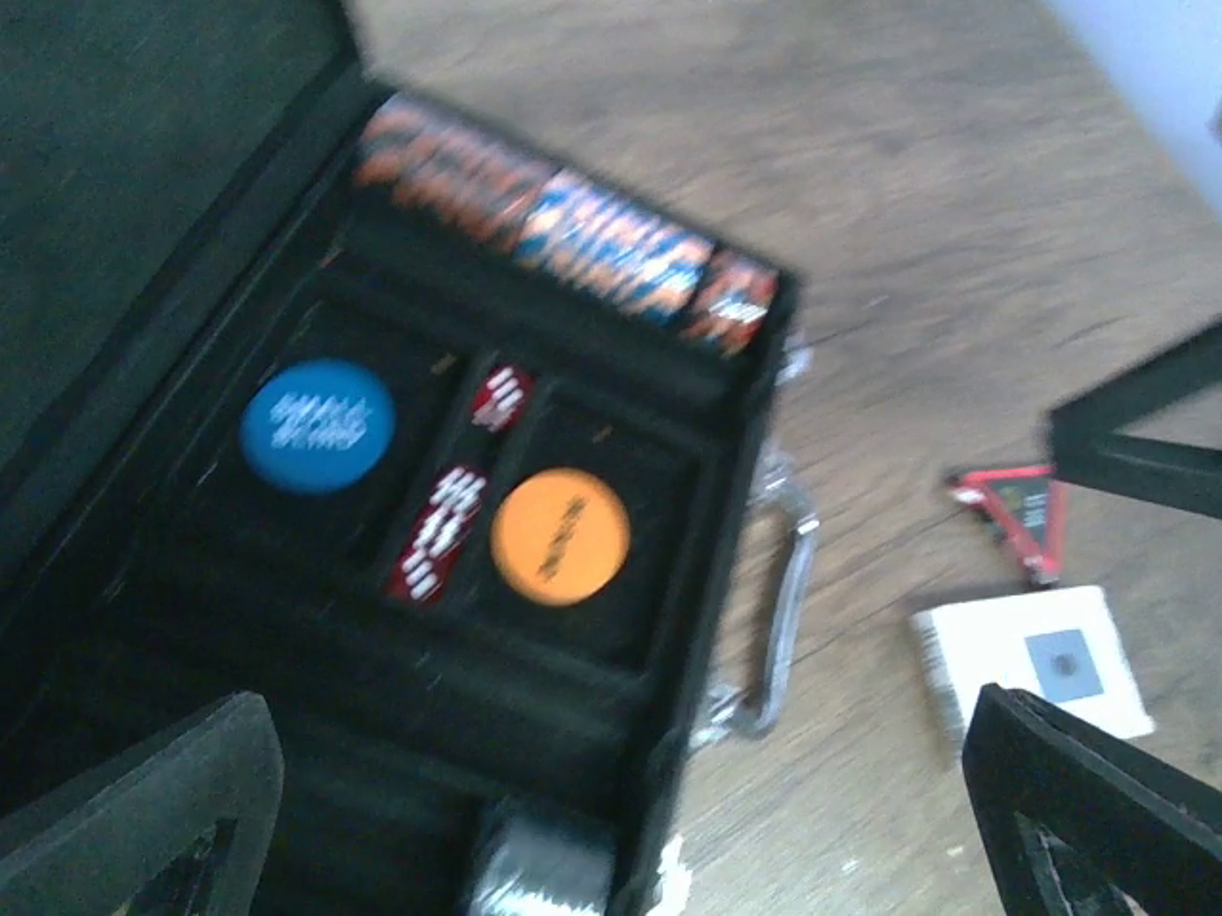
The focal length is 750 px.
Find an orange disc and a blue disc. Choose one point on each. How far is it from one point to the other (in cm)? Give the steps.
Orange disc: pixel (562, 525), depth ≈ 28.1 cm
Blue disc: pixel (319, 420), depth ≈ 26.8 cm
Offset across the image ≈ 9.4 cm
Depth offset = 28.1 − 26.8 = 1.3 cm
Total distance = √(offset across the image² + depth offset²) = √(9.4² + 1.3²) = 9.5 cm
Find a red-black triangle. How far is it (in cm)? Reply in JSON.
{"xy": [1020, 497], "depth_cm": 35.9}
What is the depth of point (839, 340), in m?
0.374
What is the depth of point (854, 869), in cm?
27.5
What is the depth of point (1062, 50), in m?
0.551
